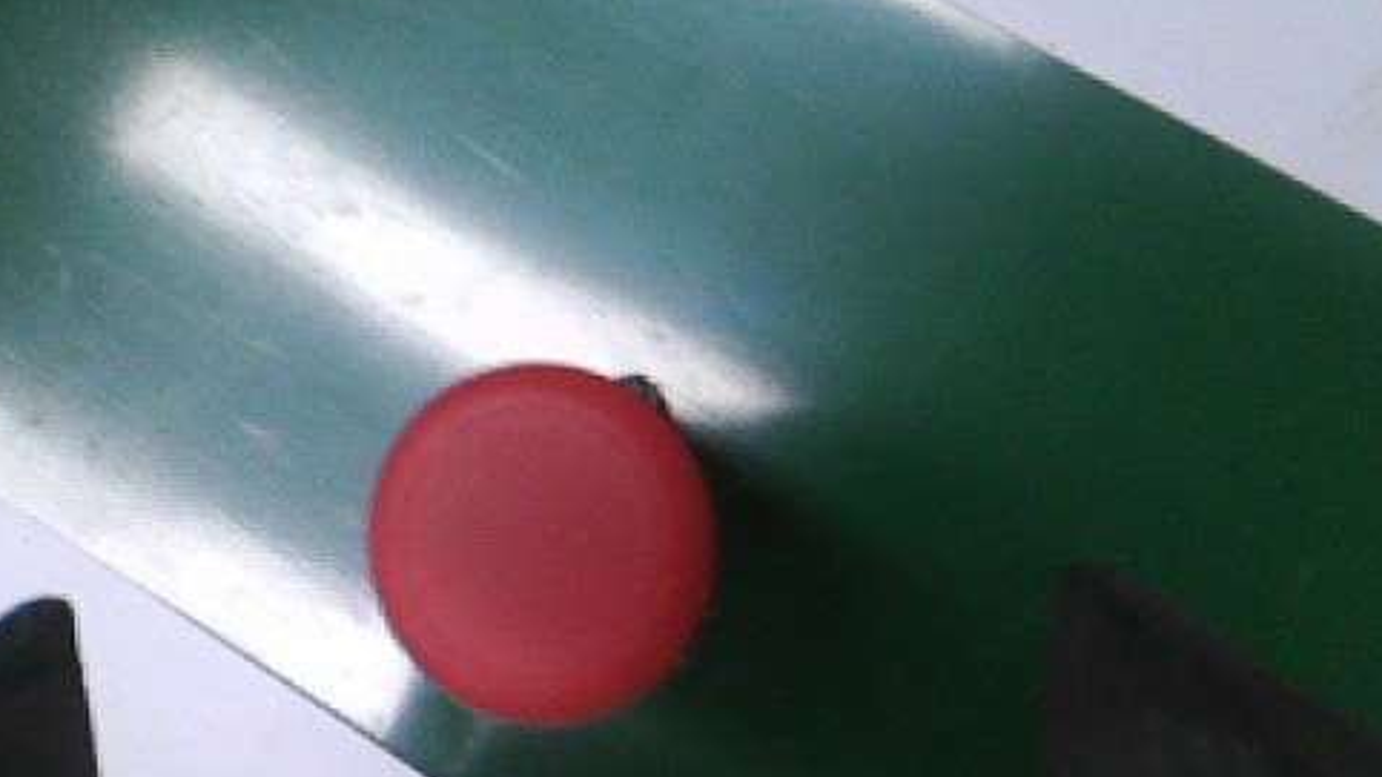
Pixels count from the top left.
**Question:** Give me the width of the red button, please. Tell me briefly.
**Answer:** 0.036 metres, roughly.

**Question:** Estimate depth: the red button. Tell me briefly.
**Answer:** Maybe 0.144 metres.

